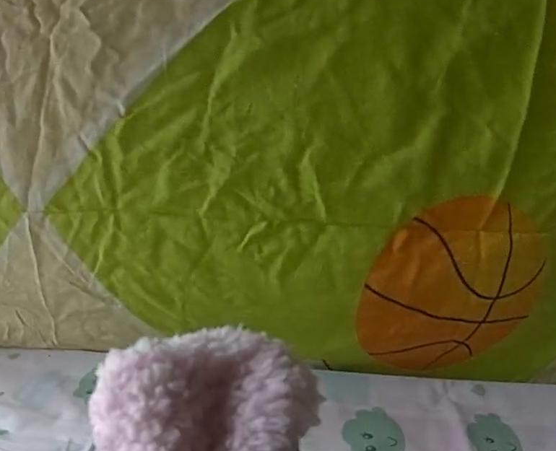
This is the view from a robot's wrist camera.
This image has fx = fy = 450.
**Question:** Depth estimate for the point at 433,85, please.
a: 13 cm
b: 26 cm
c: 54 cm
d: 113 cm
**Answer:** b

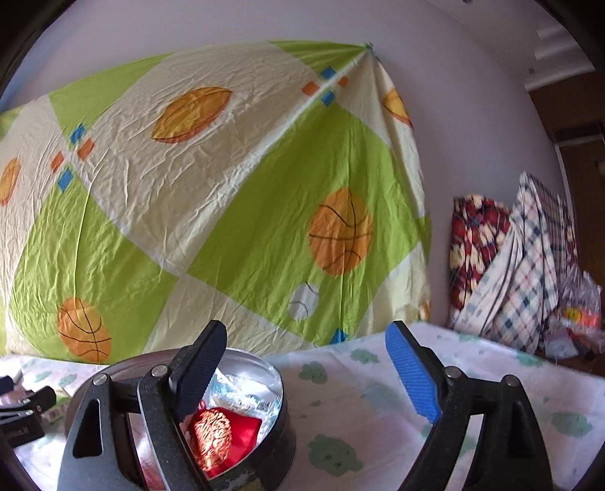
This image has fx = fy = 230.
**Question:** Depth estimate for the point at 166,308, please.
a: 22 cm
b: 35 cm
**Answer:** b

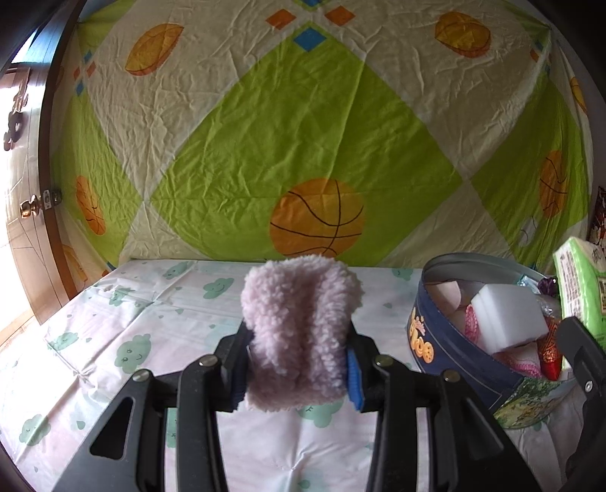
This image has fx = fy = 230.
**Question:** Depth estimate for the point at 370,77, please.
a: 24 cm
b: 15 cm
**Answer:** a

